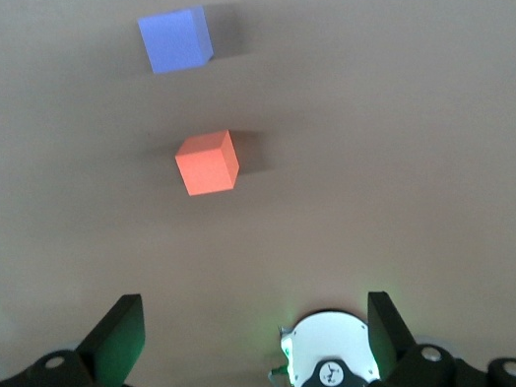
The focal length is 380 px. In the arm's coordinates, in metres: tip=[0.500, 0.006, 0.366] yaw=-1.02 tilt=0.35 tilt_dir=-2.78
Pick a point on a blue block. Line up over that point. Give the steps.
Blue block: pixel (176, 39)
Where the gripper would land: (288, 78)
Error right in the picture ~ -0.120 m
Error up in the picture ~ 0.059 m
Picture right, in the arm's axes = (cos(yaw), sin(yaw)) = (cos(-1.02), sin(-1.02)) = (0.523, -0.852)
Picture up, in the arm's axes = (-sin(yaw), cos(yaw)) = (0.852, 0.523)
Move = error right * picture right + error up * picture up = -0.120 * (0.523, -0.852) + 0.059 * (0.852, 0.523) = (-0.012, 0.133) m
Target = tip + move = (0.500, 0.006) + (-0.012, 0.133) = (0.488, 0.139) m
Distance to move = sqrt((-0.012)**2 + 0.133**2) = 0.134 m
Already lined up (within 0.02 m)? 0.134 >= 0.02, so no
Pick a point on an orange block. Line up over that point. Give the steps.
Orange block: pixel (207, 162)
Where the gripper would land: (288, 78)
Error right in the picture ~ -0.101 m
Error up in the picture ~ -0.094 m
Picture right, in the arm's axes = (cos(yaw), sin(yaw)) = (cos(-1.02), sin(-1.02)) = (0.523, -0.852)
Picture up, in the arm's axes = (-sin(yaw), cos(yaw)) = (0.852, 0.523)
Move = error right * picture right + error up * picture up = -0.101 * (0.523, -0.852) + (-0.094) * (0.852, 0.523) = (-0.133, 0.037) m
Target = tip + move = (0.500, 0.006) + (-0.133, 0.037) = (0.367, 0.043) m
Distance to move = sqrt((-0.133)**2 + 0.037**2) = 0.138 m
Already lined up (within 0.02 m)? 0.138 >= 0.02, so no
